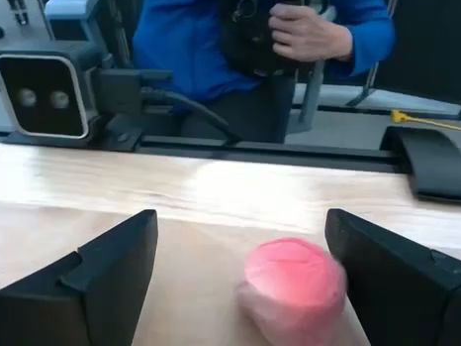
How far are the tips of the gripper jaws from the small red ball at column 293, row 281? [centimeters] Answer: 2.9 centimeters
